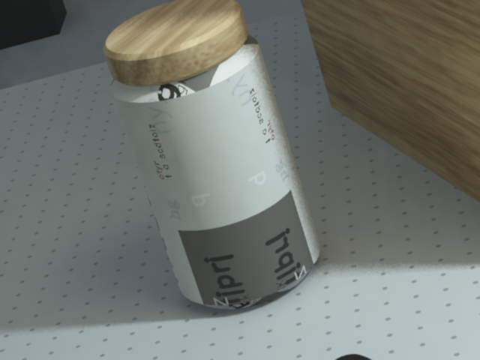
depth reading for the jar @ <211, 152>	687 mm
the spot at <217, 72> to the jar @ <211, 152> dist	34 mm
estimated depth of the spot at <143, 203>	852 mm
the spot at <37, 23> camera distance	3918 mm
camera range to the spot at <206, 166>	689 mm
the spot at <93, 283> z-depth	788 mm
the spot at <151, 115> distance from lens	683 mm
